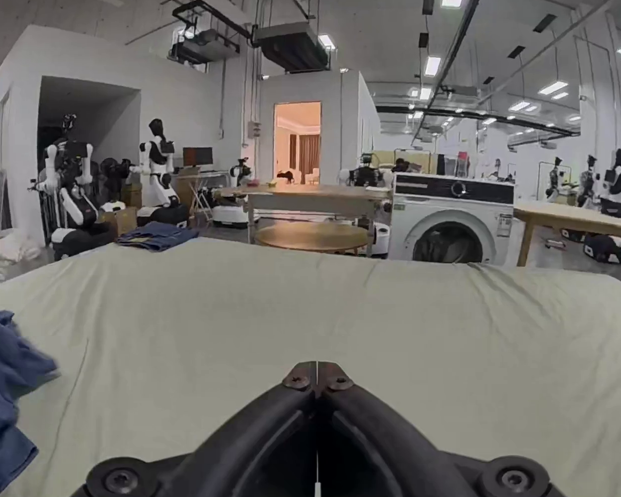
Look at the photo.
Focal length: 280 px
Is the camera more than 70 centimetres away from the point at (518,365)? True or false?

false

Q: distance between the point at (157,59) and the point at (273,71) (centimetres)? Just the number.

289.5

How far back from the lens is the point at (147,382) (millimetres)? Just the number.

326

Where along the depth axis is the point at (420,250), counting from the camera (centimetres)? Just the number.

130.0

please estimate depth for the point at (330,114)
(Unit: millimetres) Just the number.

5812

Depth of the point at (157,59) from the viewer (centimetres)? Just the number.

402.2

